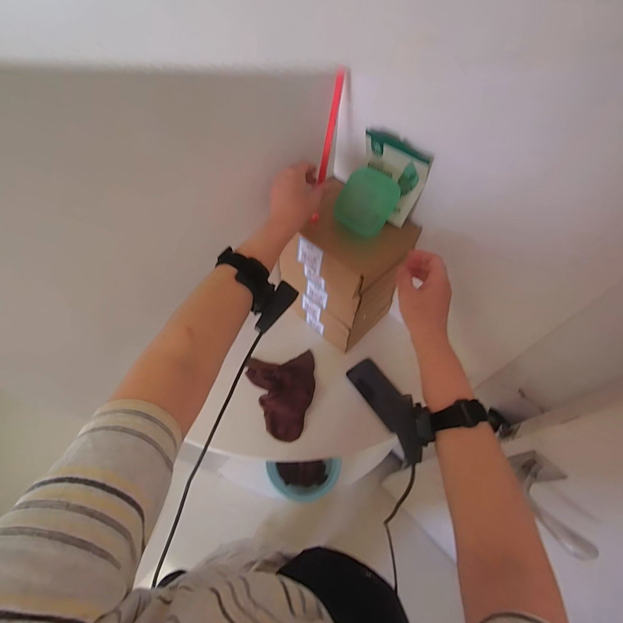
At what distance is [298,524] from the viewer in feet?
3.969

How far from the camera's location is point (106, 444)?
22.2 centimetres

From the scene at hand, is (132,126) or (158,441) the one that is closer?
(158,441)

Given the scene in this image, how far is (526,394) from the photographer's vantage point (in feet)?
1.951

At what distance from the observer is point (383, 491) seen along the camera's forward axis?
48.88 inches

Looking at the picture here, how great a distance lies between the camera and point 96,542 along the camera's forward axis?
186 millimetres

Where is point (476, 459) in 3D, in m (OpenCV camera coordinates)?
(0.165, 0.149, 0.307)

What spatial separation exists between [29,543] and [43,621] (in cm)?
3.8

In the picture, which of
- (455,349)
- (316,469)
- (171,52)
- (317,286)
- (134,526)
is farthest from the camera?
(316,469)

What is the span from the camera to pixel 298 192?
411 millimetres

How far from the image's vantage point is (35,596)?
0.160 m

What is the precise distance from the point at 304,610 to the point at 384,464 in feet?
3.587

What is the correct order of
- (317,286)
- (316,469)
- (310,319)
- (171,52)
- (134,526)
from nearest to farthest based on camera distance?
(134,526) → (171,52) → (317,286) → (310,319) → (316,469)

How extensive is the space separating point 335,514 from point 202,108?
1.422 m

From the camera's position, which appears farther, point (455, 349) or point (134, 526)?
point (455, 349)

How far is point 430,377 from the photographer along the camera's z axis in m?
0.351

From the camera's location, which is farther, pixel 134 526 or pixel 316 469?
pixel 316 469

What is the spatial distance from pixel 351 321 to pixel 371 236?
0.162 m

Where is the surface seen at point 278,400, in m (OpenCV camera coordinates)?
(-0.063, 0.170, 0.581)

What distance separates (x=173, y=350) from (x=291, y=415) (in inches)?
13.06

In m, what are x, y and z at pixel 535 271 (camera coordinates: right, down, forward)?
(0.303, -0.055, 0.415)

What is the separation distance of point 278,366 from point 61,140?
0.470 metres

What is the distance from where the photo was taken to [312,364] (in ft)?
2.130
